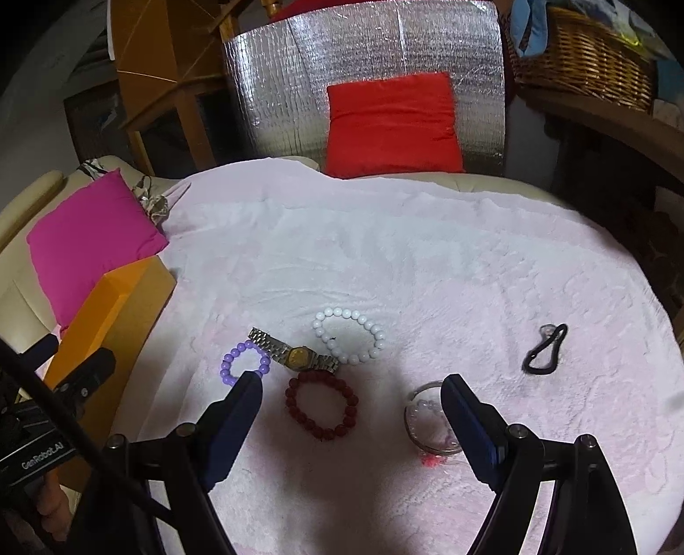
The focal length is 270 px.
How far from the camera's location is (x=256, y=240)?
0.453 m

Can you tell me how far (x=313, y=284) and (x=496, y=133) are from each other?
0.880 metres

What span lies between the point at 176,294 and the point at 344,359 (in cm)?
30.9

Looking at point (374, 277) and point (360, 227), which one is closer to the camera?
point (374, 277)

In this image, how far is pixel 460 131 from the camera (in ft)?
2.591

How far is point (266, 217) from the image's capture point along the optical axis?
0.518 m

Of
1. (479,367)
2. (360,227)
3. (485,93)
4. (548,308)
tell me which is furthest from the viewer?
(485,93)

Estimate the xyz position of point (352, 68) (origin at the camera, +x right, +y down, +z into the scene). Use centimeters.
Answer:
(3.1, -73.3, 74.1)

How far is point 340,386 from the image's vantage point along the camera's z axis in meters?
0.212

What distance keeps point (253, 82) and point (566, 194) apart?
1255 mm

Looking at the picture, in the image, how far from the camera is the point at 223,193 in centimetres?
62.9

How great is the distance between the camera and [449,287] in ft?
0.923

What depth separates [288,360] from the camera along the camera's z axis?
0.242m

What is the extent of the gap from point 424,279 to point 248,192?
48.9 centimetres

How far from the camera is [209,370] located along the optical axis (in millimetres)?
249

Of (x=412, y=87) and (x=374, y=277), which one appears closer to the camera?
(x=374, y=277)

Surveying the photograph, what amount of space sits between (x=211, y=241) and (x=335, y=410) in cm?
44.8

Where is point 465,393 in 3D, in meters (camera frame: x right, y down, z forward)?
(0.048, 0.044, 0.090)

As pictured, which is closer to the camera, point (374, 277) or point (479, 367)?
point (479, 367)

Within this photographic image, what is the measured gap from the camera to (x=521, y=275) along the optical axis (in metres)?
0.277

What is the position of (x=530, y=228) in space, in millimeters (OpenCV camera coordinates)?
(292, -83, 346)

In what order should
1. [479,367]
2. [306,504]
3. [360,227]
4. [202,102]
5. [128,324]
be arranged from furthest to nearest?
1. [202,102]
2. [360,227]
3. [128,324]
4. [479,367]
5. [306,504]

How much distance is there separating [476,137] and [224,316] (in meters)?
0.948
